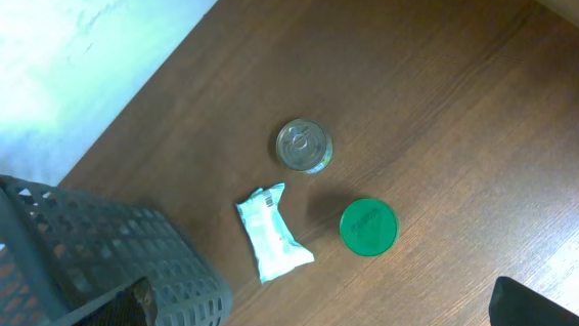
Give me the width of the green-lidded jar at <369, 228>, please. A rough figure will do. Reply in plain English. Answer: roughly 67 mm
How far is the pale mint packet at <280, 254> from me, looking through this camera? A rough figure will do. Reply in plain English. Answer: I'd estimate 452 mm.
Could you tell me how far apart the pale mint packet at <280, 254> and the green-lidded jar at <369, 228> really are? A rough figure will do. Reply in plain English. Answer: Straight line: 144 mm.
